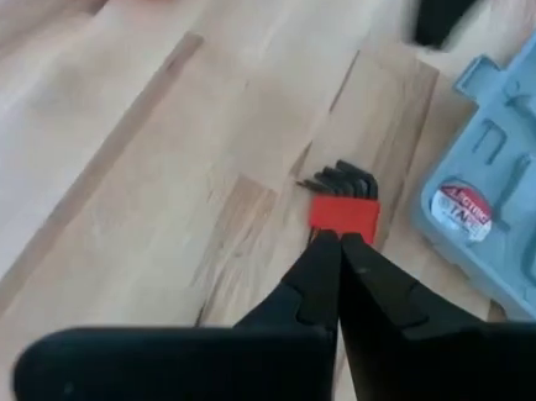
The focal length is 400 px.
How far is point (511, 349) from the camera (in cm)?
3.5
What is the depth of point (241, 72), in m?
0.23
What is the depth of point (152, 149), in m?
0.20
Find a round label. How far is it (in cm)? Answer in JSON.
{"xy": [458, 207], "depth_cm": 22.0}
